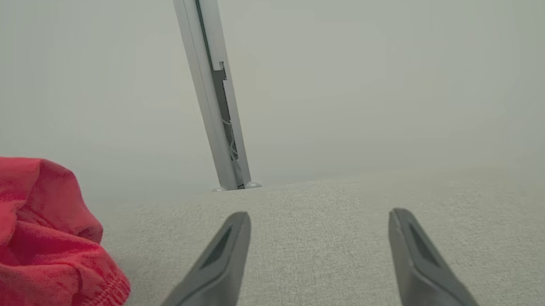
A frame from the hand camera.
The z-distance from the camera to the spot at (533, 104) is 0.688 m.
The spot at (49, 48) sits 0.693 m from the camera.
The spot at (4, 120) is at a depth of 0.742 m.
